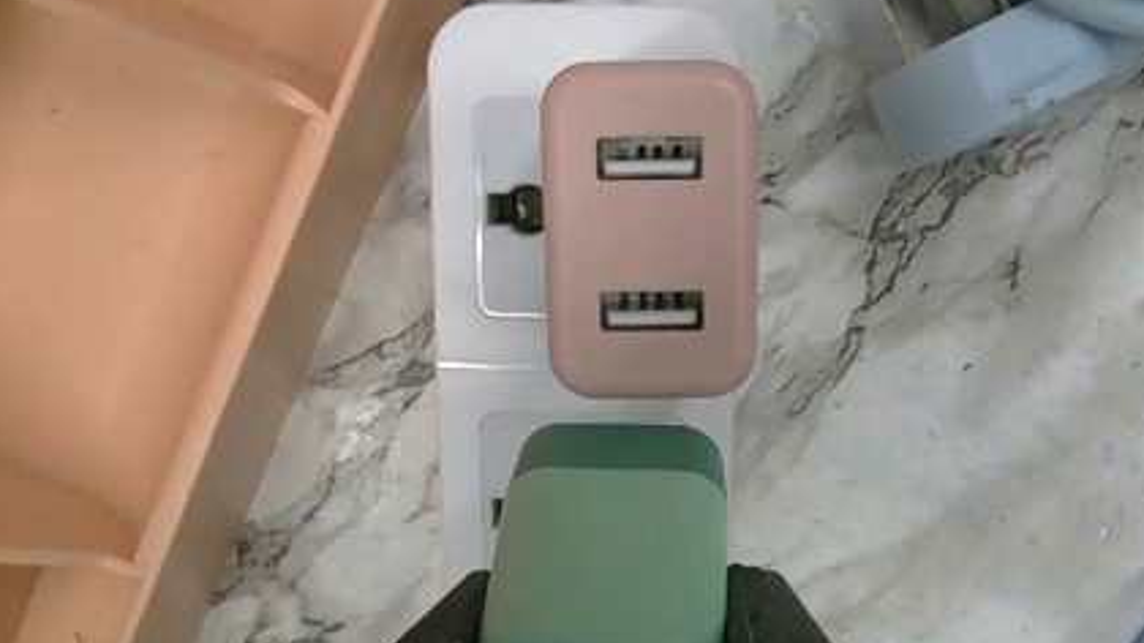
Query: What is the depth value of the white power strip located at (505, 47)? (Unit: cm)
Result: approx. 18 cm
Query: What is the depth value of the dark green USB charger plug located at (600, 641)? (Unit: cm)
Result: approx. 12 cm
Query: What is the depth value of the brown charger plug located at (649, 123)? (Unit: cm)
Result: approx. 14 cm
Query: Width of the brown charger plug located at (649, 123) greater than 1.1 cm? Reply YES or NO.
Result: YES
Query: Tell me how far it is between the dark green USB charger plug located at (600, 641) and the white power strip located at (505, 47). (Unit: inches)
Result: approx. 4 in
